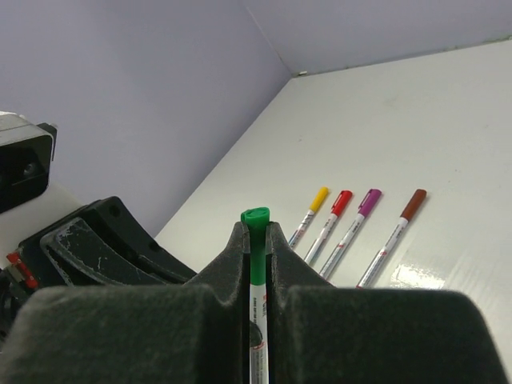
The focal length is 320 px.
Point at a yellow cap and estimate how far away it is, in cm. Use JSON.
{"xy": [322, 194], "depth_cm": 46.2}
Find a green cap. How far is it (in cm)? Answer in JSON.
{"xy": [257, 219], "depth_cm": 14.0}
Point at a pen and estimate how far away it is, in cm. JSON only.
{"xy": [366, 280], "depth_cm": 33.1}
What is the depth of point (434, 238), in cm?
32.2
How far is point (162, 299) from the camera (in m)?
0.03
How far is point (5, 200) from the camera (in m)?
0.15
